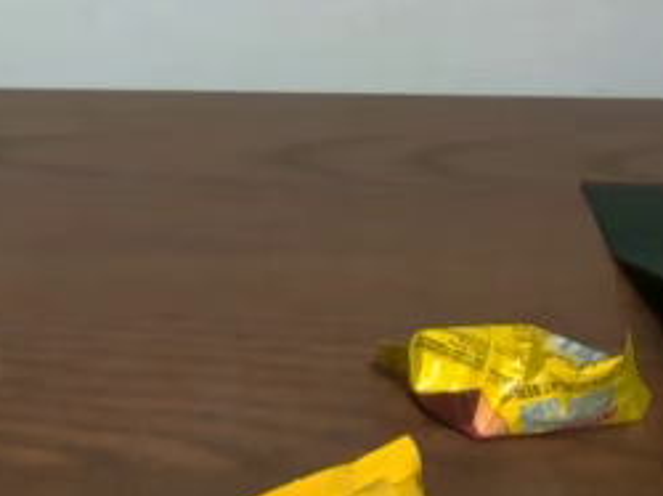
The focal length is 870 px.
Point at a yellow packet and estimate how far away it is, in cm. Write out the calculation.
Pixel: (507, 380)
Endpoints: (408, 385), (638, 372)
Apparent size = √((638 − 408)² + (385 − 372)²) = 230 px
Actual size ≈ 9.0 cm
Depth = focal length × actual size ÷ apparent size = 870 × 9.0 ÷ 230 = 34.0 cm
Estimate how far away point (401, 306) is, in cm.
40.5
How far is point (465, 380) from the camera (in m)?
0.331
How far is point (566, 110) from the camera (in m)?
0.606
